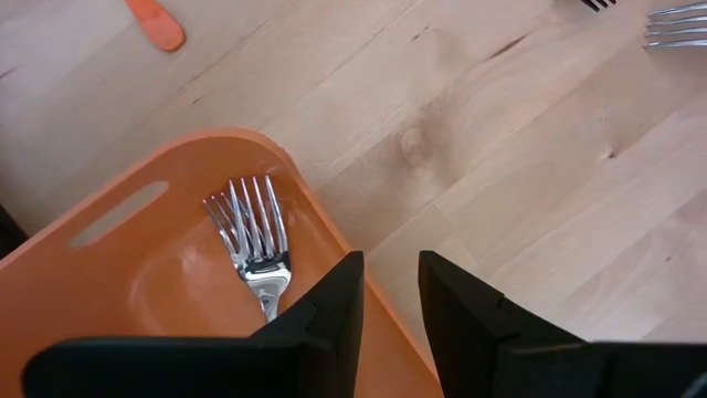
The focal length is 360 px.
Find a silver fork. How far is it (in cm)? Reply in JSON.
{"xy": [259, 259], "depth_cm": 19.9}
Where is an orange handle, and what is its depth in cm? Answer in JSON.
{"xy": [162, 29], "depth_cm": 20.5}
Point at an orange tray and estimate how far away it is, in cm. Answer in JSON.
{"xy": [138, 280], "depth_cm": 20.1}
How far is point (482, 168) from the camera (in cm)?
21.1
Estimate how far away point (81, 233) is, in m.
0.139
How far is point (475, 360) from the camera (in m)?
0.066
